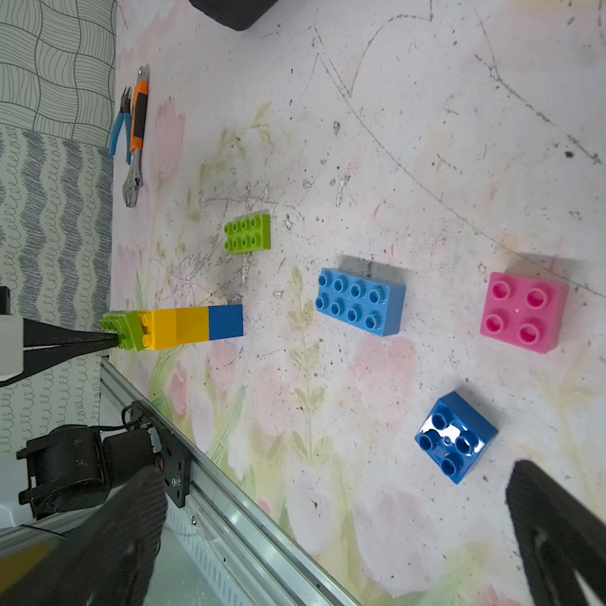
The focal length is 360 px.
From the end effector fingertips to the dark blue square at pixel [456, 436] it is 0.13 m.
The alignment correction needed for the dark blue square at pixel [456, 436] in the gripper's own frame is 0.07 m right and 0.07 m down.
